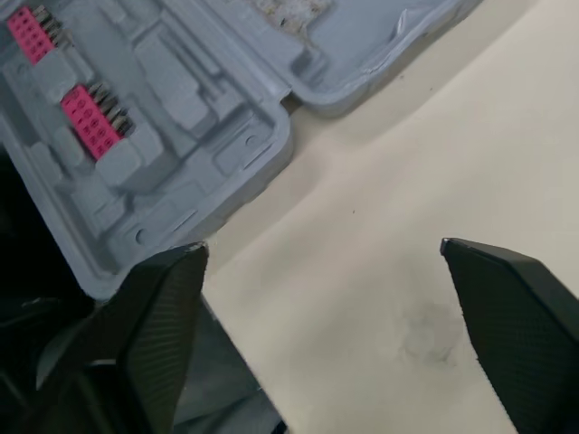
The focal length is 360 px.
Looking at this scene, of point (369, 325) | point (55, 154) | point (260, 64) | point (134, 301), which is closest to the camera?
point (134, 301)

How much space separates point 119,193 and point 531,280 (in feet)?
0.567

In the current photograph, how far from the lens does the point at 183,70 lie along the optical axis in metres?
0.176

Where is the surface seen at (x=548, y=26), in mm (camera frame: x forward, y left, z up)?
(157, -113, 84)

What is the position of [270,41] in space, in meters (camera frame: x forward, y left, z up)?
(0.172, 0.011, 0.085)

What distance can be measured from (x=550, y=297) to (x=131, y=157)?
169 mm

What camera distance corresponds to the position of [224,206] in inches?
6.16

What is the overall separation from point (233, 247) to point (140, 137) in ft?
0.231

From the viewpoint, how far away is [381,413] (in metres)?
0.138

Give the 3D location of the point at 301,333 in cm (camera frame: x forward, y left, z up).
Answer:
(15.1, -0.4, -4.9)

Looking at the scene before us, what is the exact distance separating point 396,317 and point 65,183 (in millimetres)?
173

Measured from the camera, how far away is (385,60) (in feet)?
0.481

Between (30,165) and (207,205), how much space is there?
0.349 ft

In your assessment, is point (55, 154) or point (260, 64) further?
point (55, 154)

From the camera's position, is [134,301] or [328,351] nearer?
[134,301]

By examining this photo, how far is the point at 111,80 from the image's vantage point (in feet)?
0.641

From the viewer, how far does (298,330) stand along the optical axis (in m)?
0.151

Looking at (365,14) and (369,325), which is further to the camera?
(365,14)

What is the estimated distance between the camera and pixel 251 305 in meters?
0.158

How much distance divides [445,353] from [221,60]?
162 mm

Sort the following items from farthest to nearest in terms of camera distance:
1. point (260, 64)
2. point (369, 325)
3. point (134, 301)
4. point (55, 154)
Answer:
point (55, 154), point (260, 64), point (369, 325), point (134, 301)

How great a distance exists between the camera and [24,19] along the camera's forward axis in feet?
0.692

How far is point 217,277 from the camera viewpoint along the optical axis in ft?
0.540
